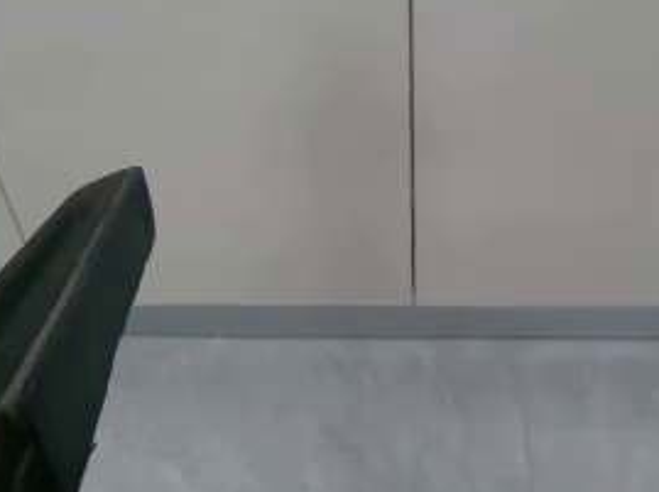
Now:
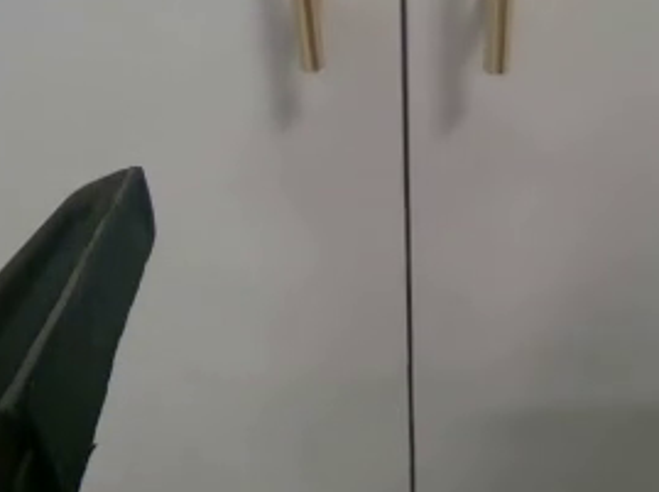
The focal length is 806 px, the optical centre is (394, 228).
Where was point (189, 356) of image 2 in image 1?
[256, 125]
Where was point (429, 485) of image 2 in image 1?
[425, 250]
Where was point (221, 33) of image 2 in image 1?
out of view
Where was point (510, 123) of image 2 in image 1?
out of view
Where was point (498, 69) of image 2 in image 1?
out of view
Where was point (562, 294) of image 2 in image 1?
[516, 70]
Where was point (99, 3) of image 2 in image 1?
out of view
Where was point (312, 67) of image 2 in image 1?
out of view
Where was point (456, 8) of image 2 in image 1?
out of view
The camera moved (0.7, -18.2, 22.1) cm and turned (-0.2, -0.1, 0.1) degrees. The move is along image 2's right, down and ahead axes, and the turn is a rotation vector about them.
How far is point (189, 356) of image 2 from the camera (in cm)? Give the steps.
Match in image 1: (256, 125)
Lens distortion: small
Without the rotation = (256, 125) rotated by (0.2, 0.1, -0.1) degrees = (257, 122)
Disparity in y = 122 - 356 = -234 px
Pixels from centre = 122 - 228 = -106 px
Depth = (focal length * move down - pixels from centre * move ahead) / disparity = (806 * (-18.2) - (-106) * 22.1) / (-234) = (-14669.2 - (-2342.6)) / (-234) = -12326.6 / (-234) = 52.7 cm
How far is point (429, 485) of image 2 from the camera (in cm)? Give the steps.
Match in image 1: (425, 250)
Lens distortion: small
Without the rotation = (425, 250) rotated by (0.2, 0.1, -0.1) degrees = (426, 247)
Disparity in y = 247 - 485 = -238 px
Pixels from centre = 247 - 228 = 19 px
Depth = (focal length * move down - pixels from centre * move ahead) / disparity = (806 * (-18.2) - 19 * 22.1) / (-238) = (-14669.2 - 419.9) / (-238) = -15089.1 / (-238) = 63.4 cm
